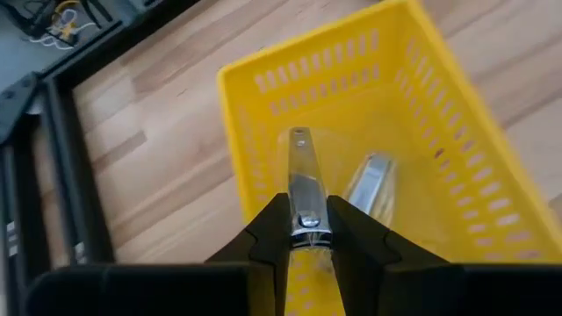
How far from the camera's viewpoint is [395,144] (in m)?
0.178

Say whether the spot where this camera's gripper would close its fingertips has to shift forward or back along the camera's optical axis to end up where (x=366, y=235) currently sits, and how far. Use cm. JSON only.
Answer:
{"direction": "back", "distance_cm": 3.8}

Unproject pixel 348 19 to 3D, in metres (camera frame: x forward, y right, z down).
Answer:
(0.150, 0.034, -0.074)

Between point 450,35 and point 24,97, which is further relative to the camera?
point 24,97

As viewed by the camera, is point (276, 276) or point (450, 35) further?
point (450, 35)

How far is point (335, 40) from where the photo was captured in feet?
0.514

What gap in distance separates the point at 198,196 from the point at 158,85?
0.373 ft

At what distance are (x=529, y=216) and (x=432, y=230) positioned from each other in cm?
5.3

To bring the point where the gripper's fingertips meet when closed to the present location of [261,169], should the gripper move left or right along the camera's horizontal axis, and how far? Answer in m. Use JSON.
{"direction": "left", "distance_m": 0.023}

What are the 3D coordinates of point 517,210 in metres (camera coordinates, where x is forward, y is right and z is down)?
(0.114, 0.095, 0.020)

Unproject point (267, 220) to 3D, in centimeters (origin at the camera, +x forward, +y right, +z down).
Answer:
(8.2, -0.5, 1.7)

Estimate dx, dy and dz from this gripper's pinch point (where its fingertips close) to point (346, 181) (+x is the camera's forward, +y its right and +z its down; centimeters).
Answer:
(6.9, 2.9, -0.6)

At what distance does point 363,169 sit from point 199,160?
0.120 metres

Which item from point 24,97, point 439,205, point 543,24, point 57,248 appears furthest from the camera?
point 24,97

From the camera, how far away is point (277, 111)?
0.193 meters

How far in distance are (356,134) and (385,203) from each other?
0.048 metres

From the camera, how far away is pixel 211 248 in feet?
0.627

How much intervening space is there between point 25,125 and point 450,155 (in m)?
0.343

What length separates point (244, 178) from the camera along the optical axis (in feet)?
0.456

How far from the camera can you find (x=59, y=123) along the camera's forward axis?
24.2 centimetres

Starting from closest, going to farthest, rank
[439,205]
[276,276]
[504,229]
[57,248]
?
[276,276], [504,229], [439,205], [57,248]

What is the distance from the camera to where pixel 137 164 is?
0.754ft

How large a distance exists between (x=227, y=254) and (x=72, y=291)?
32 millimetres

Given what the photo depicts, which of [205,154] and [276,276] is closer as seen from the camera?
[276,276]

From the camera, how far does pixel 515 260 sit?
123mm

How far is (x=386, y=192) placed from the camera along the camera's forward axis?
0.167 metres

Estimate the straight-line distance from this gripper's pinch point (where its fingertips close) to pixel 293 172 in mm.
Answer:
19
